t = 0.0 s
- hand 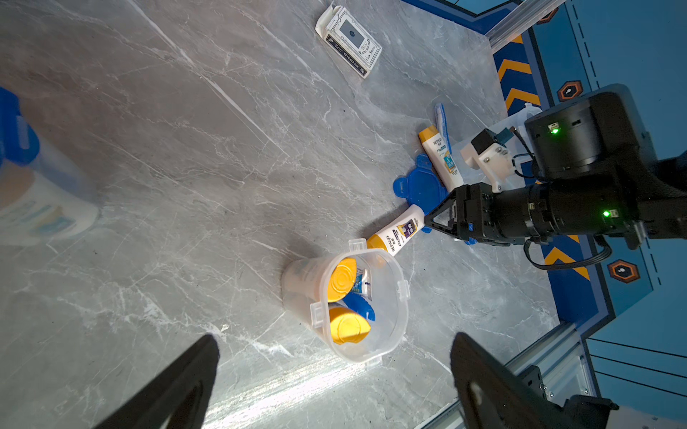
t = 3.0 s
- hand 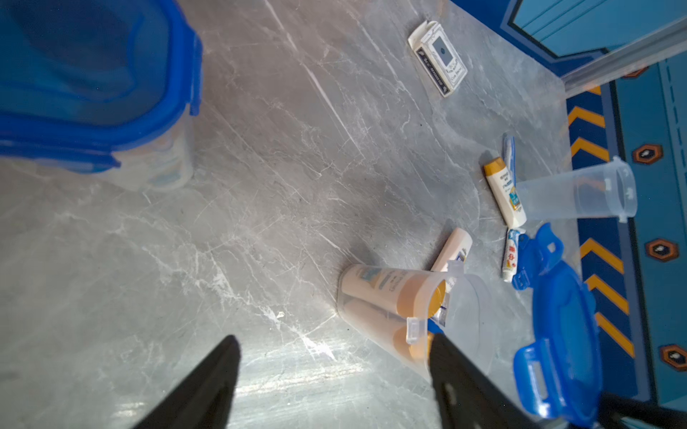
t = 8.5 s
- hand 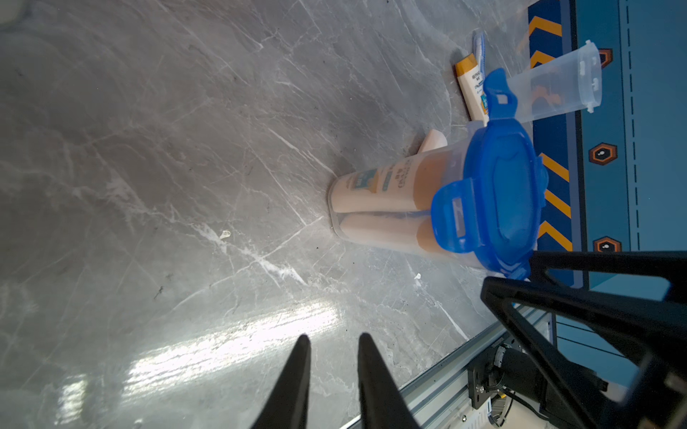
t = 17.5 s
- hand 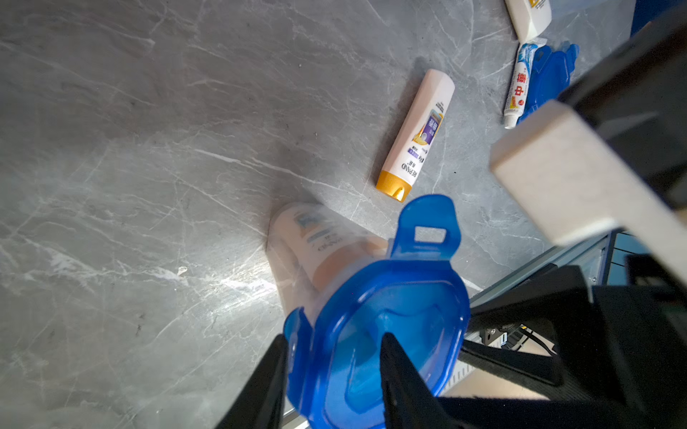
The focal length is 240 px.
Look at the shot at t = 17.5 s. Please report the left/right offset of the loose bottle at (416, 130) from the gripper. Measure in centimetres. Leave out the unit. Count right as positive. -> 7.6
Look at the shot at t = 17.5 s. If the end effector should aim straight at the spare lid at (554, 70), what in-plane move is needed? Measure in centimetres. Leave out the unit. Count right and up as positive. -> 28.8, 10.0
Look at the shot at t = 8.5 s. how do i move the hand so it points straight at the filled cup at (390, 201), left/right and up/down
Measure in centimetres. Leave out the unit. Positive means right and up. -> 4.0, 1.5
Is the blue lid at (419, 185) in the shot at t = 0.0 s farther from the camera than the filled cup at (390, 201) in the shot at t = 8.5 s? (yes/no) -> Yes
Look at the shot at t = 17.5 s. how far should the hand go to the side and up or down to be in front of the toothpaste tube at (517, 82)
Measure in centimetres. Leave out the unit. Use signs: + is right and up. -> 22.1, 8.8
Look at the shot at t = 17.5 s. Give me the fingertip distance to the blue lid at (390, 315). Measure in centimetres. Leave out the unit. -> 2.5
